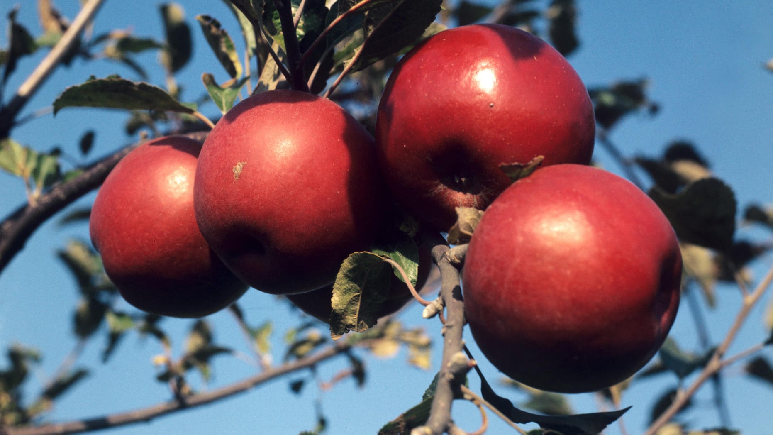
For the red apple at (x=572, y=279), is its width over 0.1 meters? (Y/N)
N
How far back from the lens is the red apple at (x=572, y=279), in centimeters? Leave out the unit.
27.7
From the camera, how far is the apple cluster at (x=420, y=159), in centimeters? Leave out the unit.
32.4
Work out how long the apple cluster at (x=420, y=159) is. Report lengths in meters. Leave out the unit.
0.201
